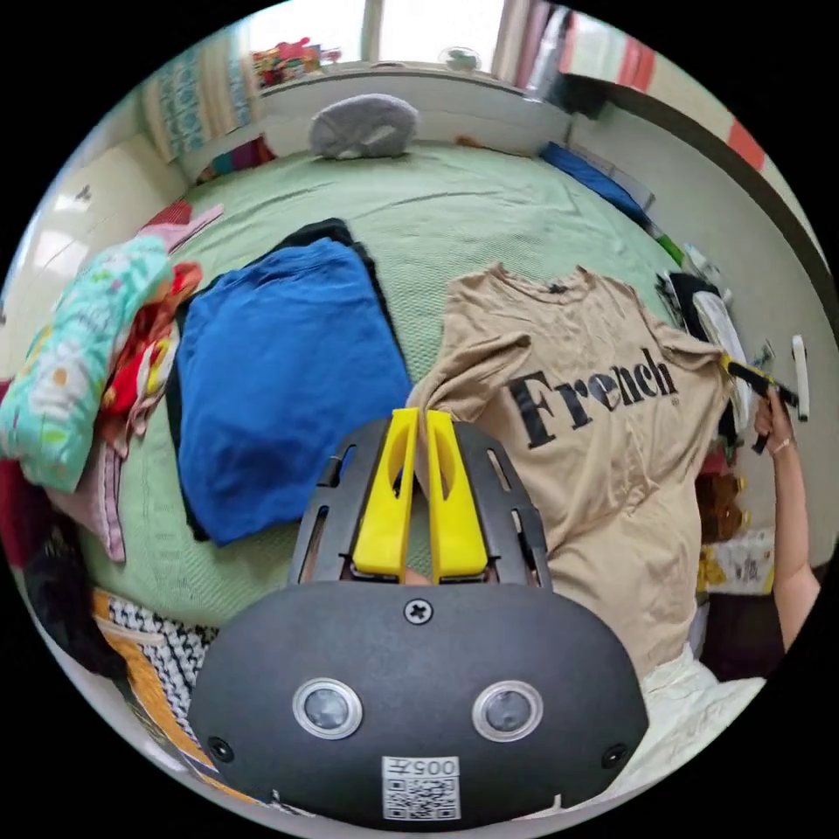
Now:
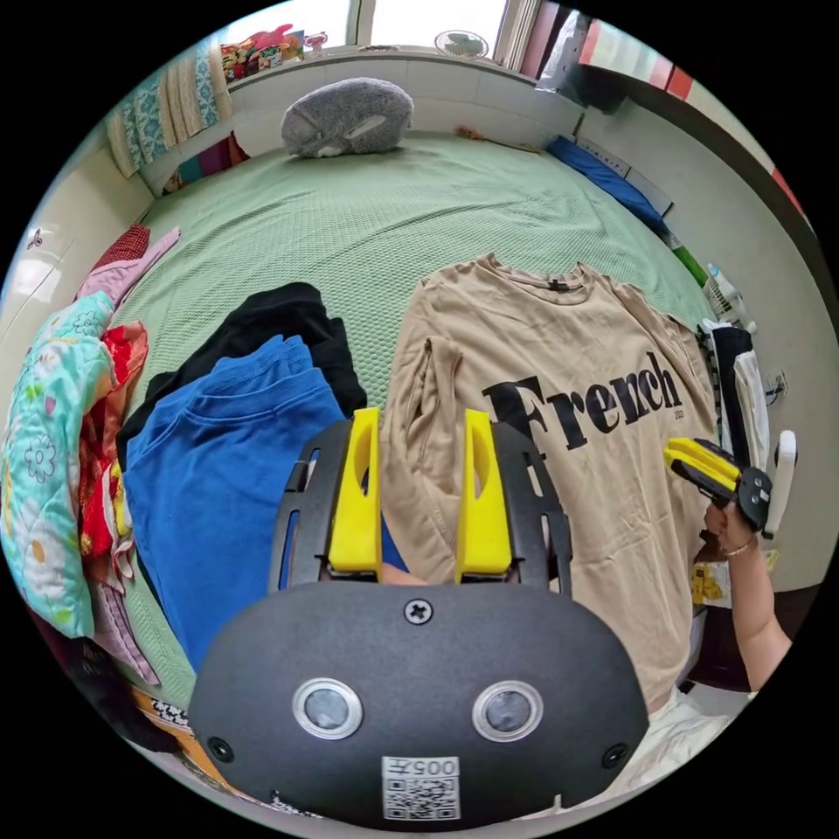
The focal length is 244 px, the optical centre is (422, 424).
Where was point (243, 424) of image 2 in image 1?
[299, 271]
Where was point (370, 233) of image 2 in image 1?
[386, 205]
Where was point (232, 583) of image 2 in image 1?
[262, 352]
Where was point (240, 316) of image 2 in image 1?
[298, 234]
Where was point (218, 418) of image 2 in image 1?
[283, 268]
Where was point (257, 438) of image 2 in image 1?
[308, 277]
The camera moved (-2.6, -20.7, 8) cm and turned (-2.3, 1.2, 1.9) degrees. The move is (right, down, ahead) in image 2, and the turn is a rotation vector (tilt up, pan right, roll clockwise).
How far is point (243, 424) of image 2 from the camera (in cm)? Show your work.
Match in image 1: (299, 271)
Lens distortion: too large to triangulate
Estimated depth ≈ 17.3 cm
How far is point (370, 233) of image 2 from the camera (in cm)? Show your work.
Match in image 1: (386, 205)
Lens distortion: too large to triangulate
Estimated depth ≈ 33.1 cm
